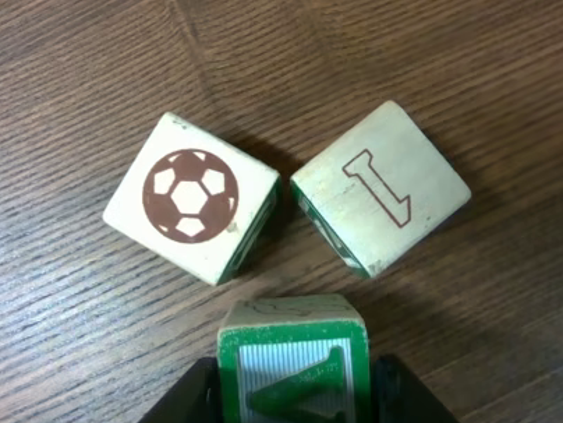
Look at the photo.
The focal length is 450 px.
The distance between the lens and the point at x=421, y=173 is 10 cm.
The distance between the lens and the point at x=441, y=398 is 12 cm.
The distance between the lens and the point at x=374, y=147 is 10 cm.
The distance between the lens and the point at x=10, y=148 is 14 cm.
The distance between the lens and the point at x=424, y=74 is 14 cm.
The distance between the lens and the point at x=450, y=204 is 10 cm.
